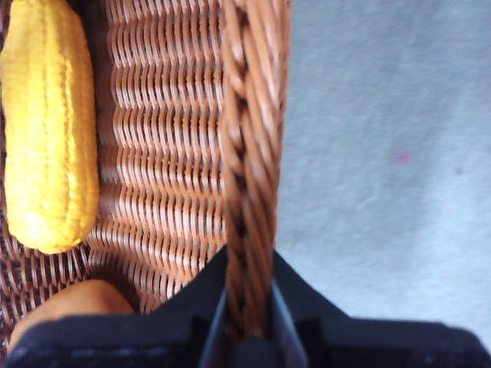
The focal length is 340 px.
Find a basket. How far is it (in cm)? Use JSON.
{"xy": [249, 138], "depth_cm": 9.0}
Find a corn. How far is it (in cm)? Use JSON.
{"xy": [47, 126], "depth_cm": 18.9}
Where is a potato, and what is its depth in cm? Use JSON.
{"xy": [68, 306], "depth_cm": 20.1}
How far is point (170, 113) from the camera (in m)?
0.183
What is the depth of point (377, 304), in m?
0.268
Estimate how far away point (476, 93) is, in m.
0.232
